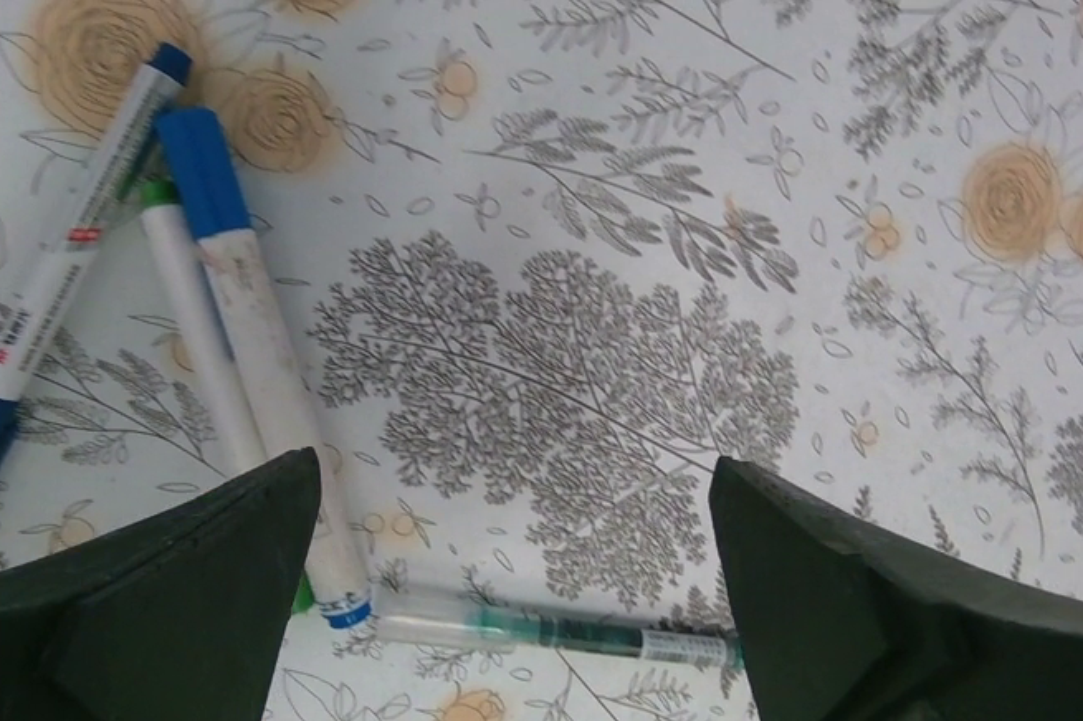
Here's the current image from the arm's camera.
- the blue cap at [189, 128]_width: 1.5 centimetres.
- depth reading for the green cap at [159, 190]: 18.0 centimetres.
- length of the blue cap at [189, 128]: 3.1 centimetres.
